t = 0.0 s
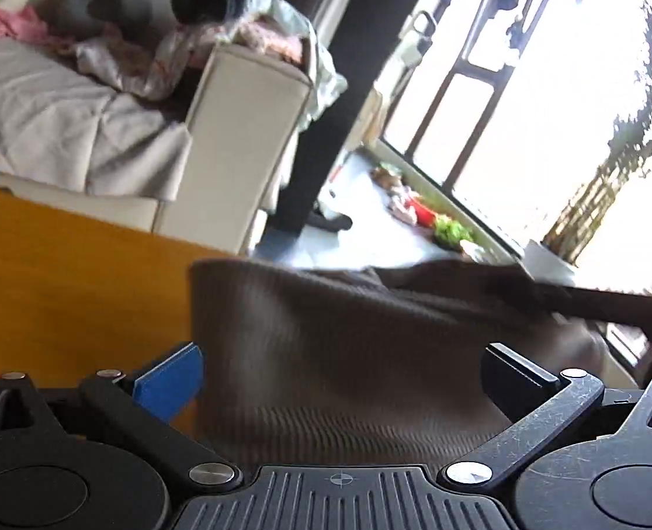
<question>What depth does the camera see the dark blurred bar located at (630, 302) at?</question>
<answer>approx. 0.16 m</answer>
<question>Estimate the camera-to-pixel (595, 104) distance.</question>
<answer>approx. 2.08 m</answer>
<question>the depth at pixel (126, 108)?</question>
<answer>approx. 0.84 m</answer>
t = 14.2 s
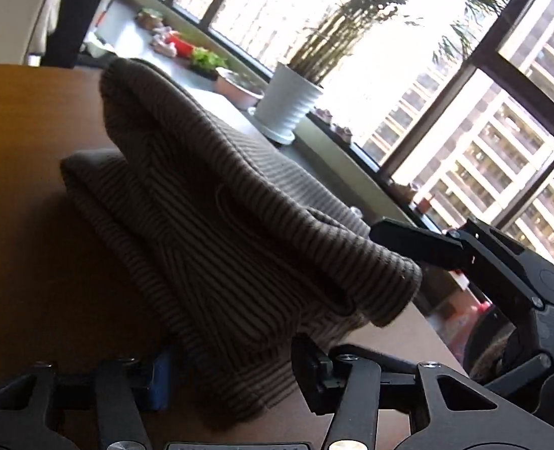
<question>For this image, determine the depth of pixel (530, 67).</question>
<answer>approx. 1.48 m</answer>
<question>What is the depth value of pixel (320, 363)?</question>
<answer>approx. 0.11 m</answer>
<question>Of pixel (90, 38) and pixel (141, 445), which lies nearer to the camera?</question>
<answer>pixel (141, 445)</answer>
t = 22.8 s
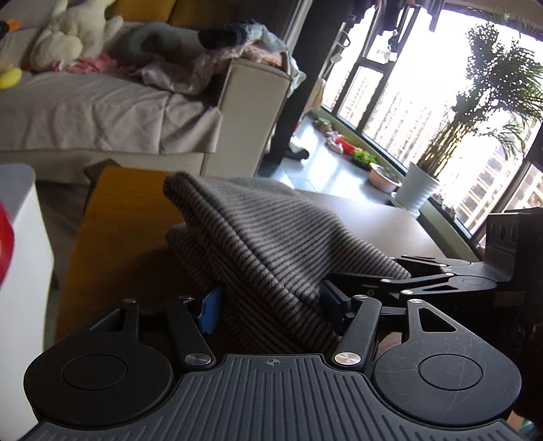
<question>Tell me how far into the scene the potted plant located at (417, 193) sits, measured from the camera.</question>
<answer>approx. 1.81 m</answer>
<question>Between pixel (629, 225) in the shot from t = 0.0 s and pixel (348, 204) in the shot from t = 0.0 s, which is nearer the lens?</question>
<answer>pixel (629, 225) in the shot from t = 0.0 s</answer>
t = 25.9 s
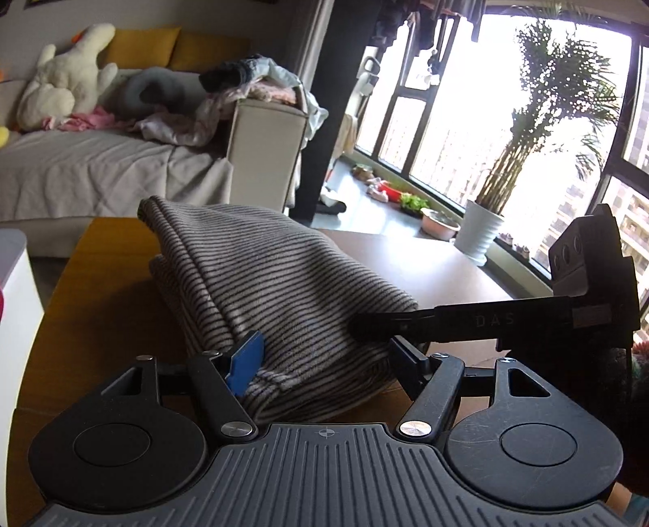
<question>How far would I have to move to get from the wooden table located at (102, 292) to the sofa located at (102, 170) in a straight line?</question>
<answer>approx. 0.77 m</answer>
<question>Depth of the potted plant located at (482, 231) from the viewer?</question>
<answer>approx. 1.85 m</answer>
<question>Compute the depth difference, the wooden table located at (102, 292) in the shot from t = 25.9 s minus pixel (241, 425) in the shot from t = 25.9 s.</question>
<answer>approx. 0.14 m</answer>
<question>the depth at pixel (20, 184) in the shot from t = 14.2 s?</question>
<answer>approx. 0.19 m</answer>
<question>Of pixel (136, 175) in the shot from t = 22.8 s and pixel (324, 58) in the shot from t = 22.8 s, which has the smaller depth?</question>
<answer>pixel (136, 175) in the shot from t = 22.8 s</answer>
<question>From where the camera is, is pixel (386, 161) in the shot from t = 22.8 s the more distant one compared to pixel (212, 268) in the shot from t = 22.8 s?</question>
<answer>yep</answer>
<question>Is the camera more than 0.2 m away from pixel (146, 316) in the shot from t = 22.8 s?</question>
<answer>nope</answer>
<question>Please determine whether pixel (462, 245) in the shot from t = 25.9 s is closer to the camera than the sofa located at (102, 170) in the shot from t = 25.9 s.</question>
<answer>nope</answer>
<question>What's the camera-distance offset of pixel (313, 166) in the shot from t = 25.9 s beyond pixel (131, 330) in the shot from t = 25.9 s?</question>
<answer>approx. 1.36 m</answer>
